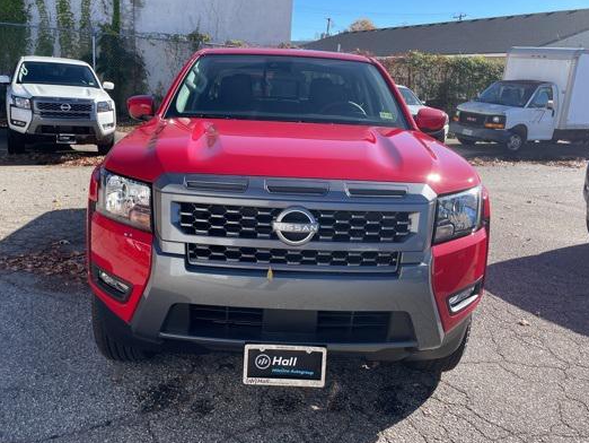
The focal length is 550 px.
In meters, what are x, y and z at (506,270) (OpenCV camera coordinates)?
(2.07, 0.48, 5.42)

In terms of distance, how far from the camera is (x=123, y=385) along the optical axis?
2992 mm

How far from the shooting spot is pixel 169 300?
2361 mm

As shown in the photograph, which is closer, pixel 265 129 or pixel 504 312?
pixel 265 129

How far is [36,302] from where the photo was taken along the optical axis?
13.0 ft

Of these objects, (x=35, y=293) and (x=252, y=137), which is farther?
(x=35, y=293)

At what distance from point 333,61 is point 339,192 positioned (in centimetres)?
216

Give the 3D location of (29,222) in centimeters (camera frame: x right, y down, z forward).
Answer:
(-288, 1, 596)

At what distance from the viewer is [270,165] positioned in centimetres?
247

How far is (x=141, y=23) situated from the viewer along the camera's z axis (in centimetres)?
1848

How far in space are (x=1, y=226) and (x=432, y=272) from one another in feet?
16.2

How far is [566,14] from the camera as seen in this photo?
3187 cm

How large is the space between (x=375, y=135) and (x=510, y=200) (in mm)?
6543

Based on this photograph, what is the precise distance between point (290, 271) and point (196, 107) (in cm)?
172

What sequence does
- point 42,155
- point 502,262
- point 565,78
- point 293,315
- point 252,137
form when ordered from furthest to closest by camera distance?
point 565,78, point 42,155, point 502,262, point 252,137, point 293,315

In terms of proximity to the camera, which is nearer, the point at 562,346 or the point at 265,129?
the point at 265,129

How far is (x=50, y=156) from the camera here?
10041 mm

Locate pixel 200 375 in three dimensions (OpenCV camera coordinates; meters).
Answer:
(-0.54, 0.88, 3.14)

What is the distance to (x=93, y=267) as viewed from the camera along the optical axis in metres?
2.67

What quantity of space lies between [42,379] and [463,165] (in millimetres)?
2543

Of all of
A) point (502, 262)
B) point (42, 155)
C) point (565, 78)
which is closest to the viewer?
point (502, 262)

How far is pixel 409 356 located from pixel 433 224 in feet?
2.06

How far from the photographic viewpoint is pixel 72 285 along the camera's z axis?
432cm
